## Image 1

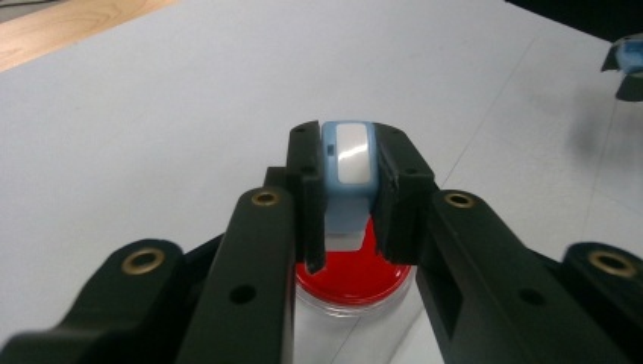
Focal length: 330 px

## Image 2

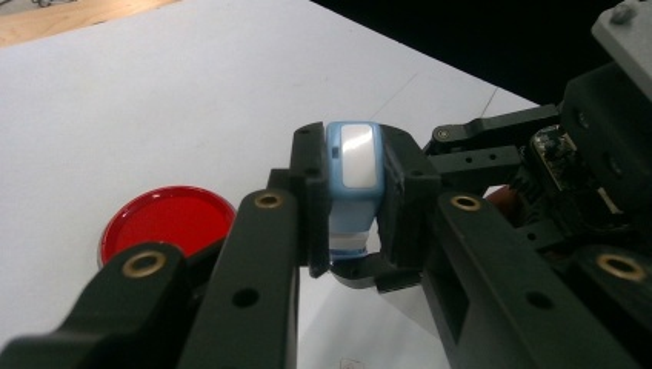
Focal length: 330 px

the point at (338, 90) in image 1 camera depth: 267 millimetres
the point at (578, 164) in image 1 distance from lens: 254 millimetres
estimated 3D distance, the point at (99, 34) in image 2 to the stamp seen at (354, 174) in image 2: 363 millimetres
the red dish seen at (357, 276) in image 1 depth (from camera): 167 millimetres
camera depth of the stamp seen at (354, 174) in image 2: 98 millimetres
